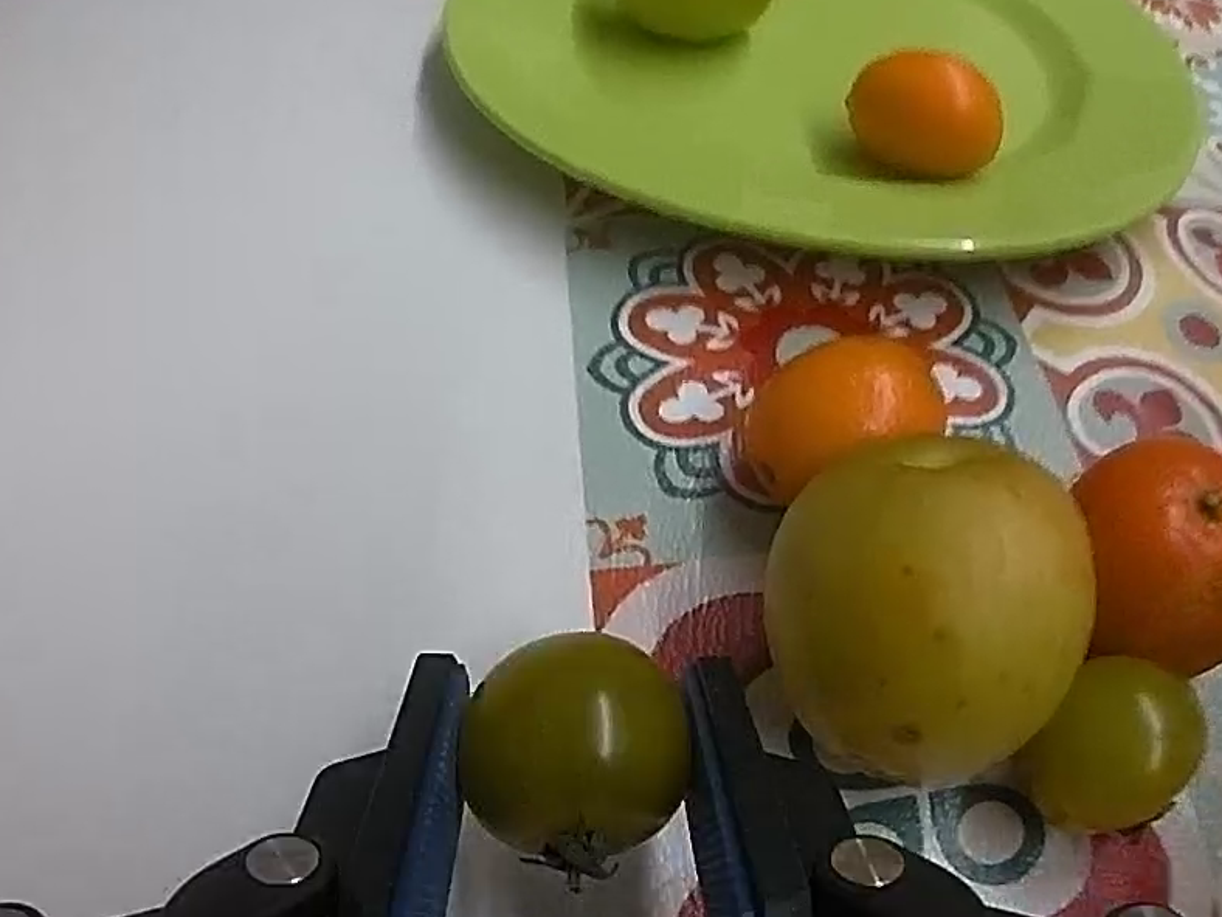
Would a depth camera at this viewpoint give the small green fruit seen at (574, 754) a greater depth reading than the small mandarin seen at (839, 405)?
No

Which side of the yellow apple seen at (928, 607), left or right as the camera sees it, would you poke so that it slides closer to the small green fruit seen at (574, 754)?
Right

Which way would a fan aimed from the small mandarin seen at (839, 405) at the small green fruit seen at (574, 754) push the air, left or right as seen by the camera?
Left

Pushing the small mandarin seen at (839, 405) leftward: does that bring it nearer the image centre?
Yes

